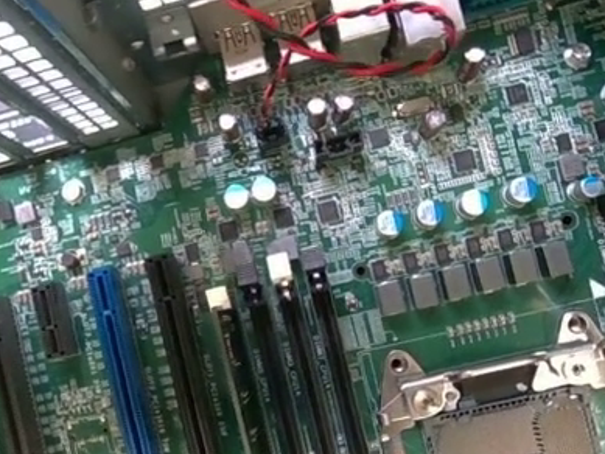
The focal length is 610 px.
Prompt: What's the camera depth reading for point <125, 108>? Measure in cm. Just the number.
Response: 18.9

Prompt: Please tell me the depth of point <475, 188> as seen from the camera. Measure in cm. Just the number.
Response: 20.7

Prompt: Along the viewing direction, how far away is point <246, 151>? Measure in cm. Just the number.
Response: 21.0

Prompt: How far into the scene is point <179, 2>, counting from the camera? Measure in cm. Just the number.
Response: 17.7

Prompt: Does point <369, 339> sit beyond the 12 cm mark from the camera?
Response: Yep

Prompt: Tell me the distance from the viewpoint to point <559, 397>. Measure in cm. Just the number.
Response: 19.6

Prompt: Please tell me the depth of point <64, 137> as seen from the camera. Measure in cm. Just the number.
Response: 19.5

